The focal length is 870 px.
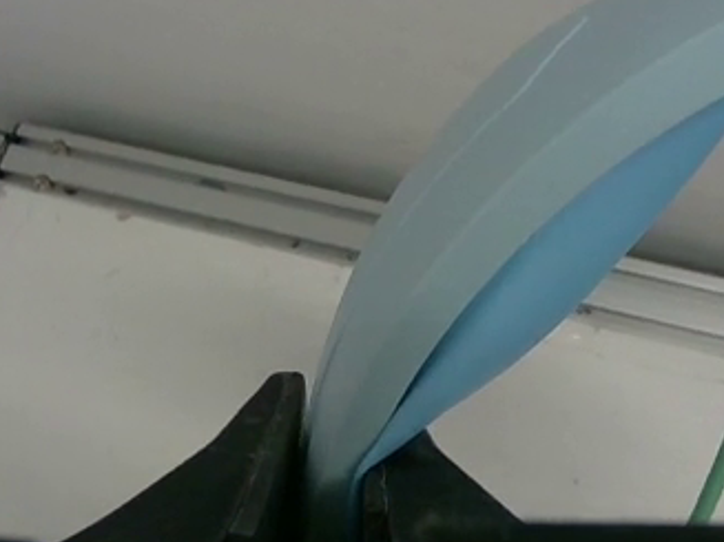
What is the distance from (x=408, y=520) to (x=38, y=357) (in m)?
0.51

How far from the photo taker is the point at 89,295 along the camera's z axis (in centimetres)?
56.0

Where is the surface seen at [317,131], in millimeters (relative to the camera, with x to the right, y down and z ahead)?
(-29, -91, 573)

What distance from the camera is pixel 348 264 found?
561 mm

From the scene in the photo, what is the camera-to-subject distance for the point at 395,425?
0.10 metres

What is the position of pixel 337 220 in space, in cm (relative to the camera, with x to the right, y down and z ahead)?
(-1.6, -3.4, 58.7)

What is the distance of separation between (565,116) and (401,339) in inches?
1.15

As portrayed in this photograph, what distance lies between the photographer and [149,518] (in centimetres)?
8.4

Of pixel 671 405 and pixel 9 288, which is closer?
pixel 671 405

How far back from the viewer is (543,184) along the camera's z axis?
0.09 metres

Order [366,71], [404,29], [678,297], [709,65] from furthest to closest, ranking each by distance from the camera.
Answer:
1. [678,297]
2. [366,71]
3. [404,29]
4. [709,65]

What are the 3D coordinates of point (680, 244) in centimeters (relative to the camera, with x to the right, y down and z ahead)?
(20.7, -1.7, 56.0)

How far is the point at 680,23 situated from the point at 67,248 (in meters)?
0.54

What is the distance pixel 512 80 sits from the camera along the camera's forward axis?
9.5 centimetres

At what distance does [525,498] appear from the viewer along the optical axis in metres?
0.49

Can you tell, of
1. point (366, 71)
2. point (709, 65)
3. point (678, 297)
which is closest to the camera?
point (709, 65)

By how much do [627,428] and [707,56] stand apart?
1.490 ft

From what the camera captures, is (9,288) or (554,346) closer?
(554,346)

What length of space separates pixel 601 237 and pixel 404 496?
0.04m

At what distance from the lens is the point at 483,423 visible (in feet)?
1.67

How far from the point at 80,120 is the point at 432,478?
60.8 cm

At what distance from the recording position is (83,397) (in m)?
0.53

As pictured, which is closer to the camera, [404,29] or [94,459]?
[404,29]
